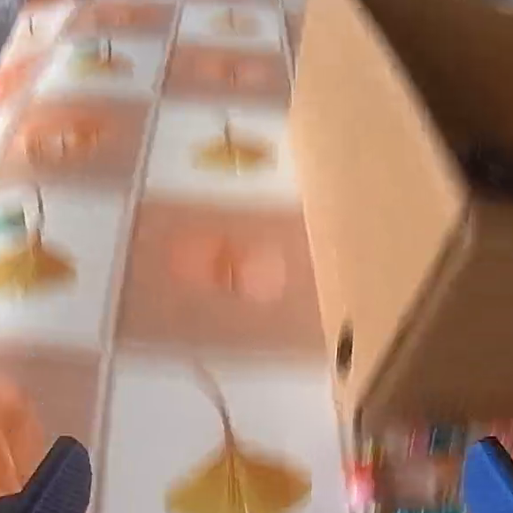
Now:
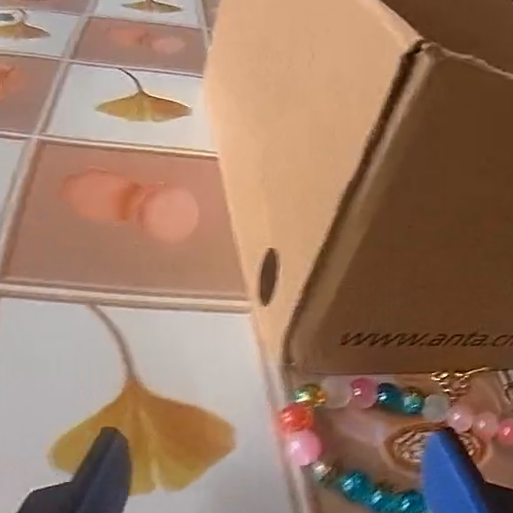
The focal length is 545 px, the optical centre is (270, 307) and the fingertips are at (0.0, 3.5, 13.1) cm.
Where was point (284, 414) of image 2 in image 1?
[353, 467]
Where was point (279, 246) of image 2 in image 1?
[354, 330]
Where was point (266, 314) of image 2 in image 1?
[342, 383]
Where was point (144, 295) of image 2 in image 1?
[240, 356]
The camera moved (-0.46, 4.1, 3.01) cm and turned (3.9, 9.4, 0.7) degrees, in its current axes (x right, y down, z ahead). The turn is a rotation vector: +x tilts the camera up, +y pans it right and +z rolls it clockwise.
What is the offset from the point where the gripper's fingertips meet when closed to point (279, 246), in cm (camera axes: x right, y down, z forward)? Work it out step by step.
Same point in image 1: (354, 330)
Lens distortion: small
With the camera's turn undone = (354, 330) rotated by (-3.9, -9.4, -0.7) degrees = (265, 366)
Shift in y = 366 - 246 = 120 px
Pixels from centre = 366 - 307 = 59 px
Depth = (focal length * move down - pixels from centre * move ahead) / shift = (545 * 4.1 - 59 * 3.01) / 120 = (2234.5 - 177.59) / 120 = 2056.91 / 120 = 17.1 cm
Right of the camera = (x - centre x) * depth / focal length = (279 - 270) * 17.1 / 545 = 0.3 cm
Down from the camera = (y - centre y) * depth / focal length = (246 - 307) * 17.1 / 545 = -1.9 cm
Offset = (right, down, depth) - fingertips = (0.3, -1.9, 17.1) - (0.0, 3.5, 13.1) = (0.3, -5.4, 4.0) cm
Would closing now pinch that exact spot? no
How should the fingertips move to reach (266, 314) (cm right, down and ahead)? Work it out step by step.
Same point in image 1: (342, 383)
Lens distortion: small
With the camera's turn undone = (342, 383) rotated by (-3.9, -9.4, -0.7) degrees = (254, 420)
Shift in y = 420 - 314 = 106 px
Pixels from centre = 420 - 307 = 113 px
Depth = (focal length * move down - pixels from centre * move ahead) / shift = (545 * 4.1 - 113 * 3.01) / 106 = (2234.5 - 340.13) / 106 = 1894.37 / 106 = 17.9 cm
Right of the camera = (x - centre x) * depth / focal length = (266 - 270) * 17.9 / 545 = -0.1 cm
Down from the camera = (y - centre y) * depth / focal length = (314 - 307) * 17.9 / 545 = 0.2 cm
Offset = (right, down, depth) - fingertips = (-0.1, 0.2, 17.9) - (0.0, 3.5, 13.1) = (-0.1, -3.3, 4.8) cm
Would closing now pinch that exact spot? no
